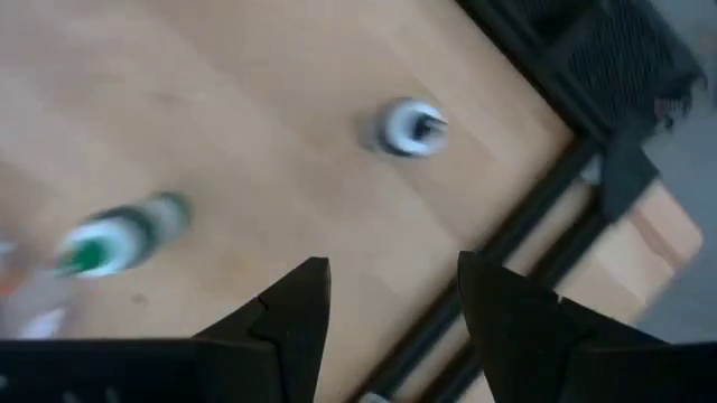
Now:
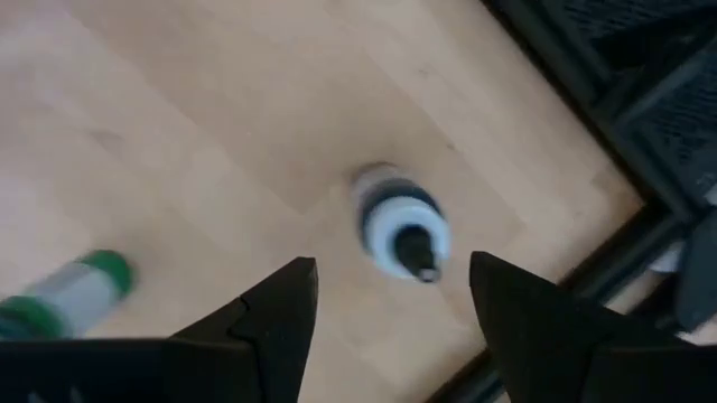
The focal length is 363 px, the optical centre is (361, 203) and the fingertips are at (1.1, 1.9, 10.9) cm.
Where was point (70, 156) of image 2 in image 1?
[139, 113]
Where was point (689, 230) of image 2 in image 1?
[603, 145]
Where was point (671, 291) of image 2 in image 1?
[598, 194]
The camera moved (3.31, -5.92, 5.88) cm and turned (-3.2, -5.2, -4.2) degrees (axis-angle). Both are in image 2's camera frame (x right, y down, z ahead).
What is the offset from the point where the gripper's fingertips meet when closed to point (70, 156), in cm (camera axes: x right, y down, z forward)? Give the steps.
In image 1: (139, 113)
Lens distortion: small
Without the rotation = (139, 113) rotated by (3.2, 5.2, 4.2) degrees = (186, 82)
Parallax in x = 186 - 70 = 116 px
Pixels from centre = 186 - 361 = -175 px
Depth = (focal length * move right - pixels from centre * move ahead) / parallax = (363 * 3.31 - (-175) * 5.88) / 116 = (1201.53 - (-1029)) / 116 = 2230.53 / 116 = 19.2 cm
Right of the camera ≈ -15.6 cm
Down from the camera ≈ -2.6 cm
Offset = (right, down, depth) - fingertips = (-15.6, -2.6, 19.2) - (1.1, 1.9, 10.9) = (-16.7, -4.5, 8.3) cm
If I closed now, would that point be between the fingertips? no
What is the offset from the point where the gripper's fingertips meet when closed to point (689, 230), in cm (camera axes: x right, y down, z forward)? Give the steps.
In image 1: (603, 145)
Lens distortion: small
Without the rotation = (603, 145) rotated by (3.2, 5.2, 4.2) degrees = (661, 140)
Parallax in y = 140 - 230 = -90 px
Pixels from centre = 140 - 203 = -63 px
Depth = (focal length * move down - pixels from centre * move ahead) / parallax = (363 * (-5.92) - (-63) * 5.88) / (-90) = (-2148.96 - (-370.44)) / (-90) = -1778.52 / (-90) = 19.8 cm
Right of the camera ≈ 18.1 cm
Down from the camera ≈ 1.4 cm
Offset = (right, down, depth) - fingertips = (18.1, 1.4, 19.8) - (1.1, 1.9, 10.9) = (17.0, -0.5, 8.9) cm
If I closed now, would that point be between the fingertips? no
